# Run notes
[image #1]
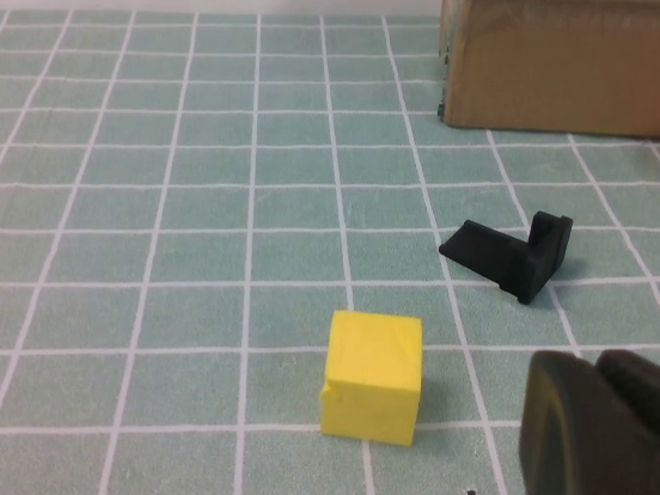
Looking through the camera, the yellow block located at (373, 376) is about 25.8 cm away.
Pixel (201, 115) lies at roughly 45.9 cm from the camera.
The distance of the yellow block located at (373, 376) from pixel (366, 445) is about 3.5 cm.
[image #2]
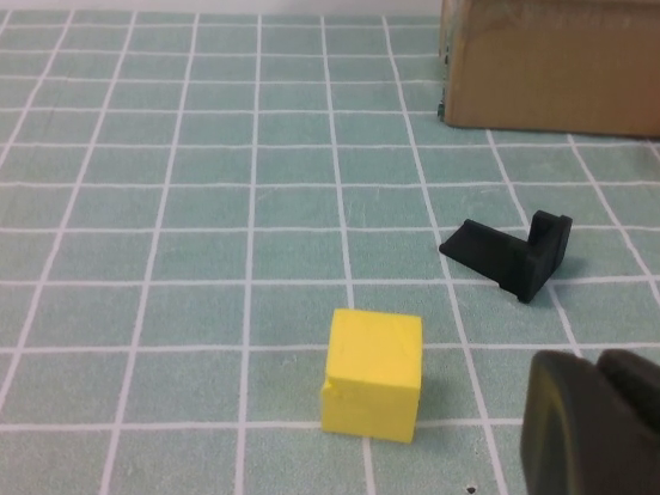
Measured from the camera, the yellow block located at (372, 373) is 25.9 cm away.
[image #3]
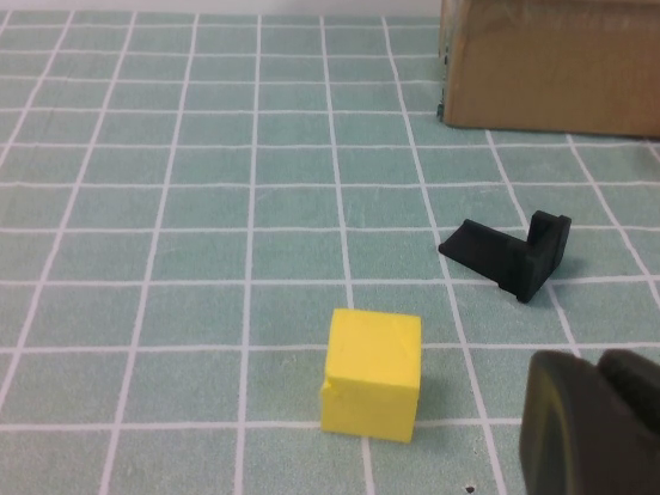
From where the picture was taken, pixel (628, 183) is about 41.5 cm away.
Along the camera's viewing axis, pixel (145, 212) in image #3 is 38.4 cm out.
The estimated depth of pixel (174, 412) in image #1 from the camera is 28.6 cm.
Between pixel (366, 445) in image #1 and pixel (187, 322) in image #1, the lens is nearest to pixel (366, 445) in image #1.
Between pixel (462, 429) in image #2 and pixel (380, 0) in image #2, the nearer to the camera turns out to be pixel (462, 429) in image #2.
